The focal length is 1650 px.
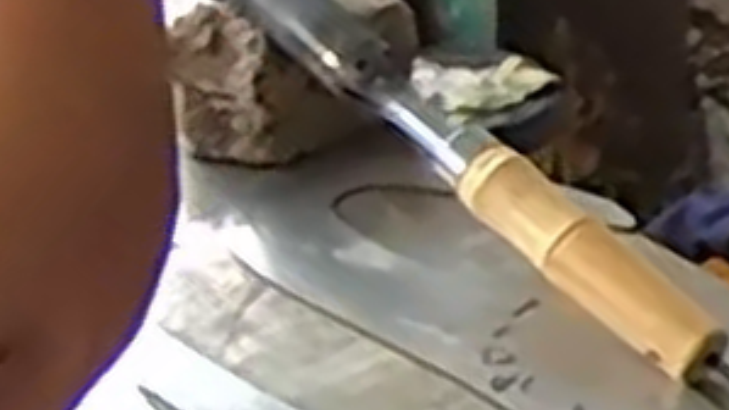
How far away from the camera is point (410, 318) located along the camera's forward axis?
2.273 ft

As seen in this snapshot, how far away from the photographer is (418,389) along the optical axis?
0.64 metres

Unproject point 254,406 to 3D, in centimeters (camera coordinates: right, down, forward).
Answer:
(-4.1, 7.6, 62.5)

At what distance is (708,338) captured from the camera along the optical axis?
622mm

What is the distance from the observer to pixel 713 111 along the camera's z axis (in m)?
2.02

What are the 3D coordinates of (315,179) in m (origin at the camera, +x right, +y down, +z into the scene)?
(-0.023, -0.012, 0.764)

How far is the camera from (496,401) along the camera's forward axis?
24.84 inches

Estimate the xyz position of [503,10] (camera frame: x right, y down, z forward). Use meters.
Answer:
(0.146, -0.206, 1.774)

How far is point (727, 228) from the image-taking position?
0.97 m

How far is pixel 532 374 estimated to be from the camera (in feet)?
2.10

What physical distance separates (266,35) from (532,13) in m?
1.06

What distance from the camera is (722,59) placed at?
2.23 m

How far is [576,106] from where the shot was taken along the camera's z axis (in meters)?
1.85

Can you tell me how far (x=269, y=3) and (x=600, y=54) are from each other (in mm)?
1143
